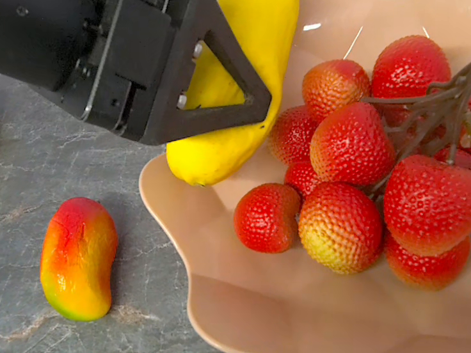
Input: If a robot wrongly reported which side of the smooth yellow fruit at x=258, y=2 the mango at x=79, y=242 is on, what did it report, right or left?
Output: right
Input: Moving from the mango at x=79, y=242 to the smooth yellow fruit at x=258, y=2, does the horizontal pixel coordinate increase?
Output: yes
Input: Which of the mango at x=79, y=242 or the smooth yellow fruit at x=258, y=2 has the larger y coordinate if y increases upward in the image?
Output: the smooth yellow fruit
